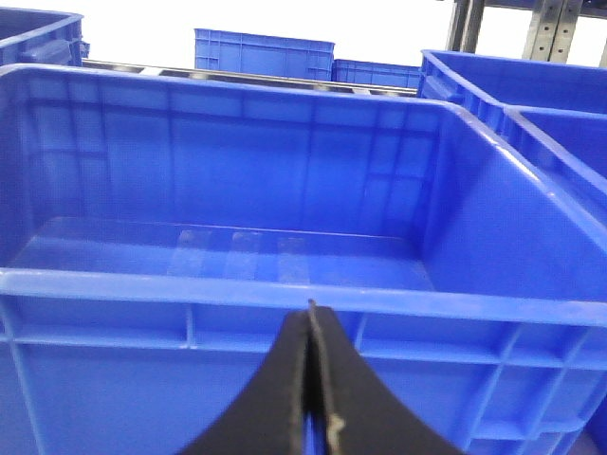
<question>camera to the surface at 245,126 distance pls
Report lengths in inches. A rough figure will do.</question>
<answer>18</answer>
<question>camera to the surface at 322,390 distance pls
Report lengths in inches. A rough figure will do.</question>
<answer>3</answer>
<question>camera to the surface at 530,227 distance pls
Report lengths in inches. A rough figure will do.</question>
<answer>12</answer>
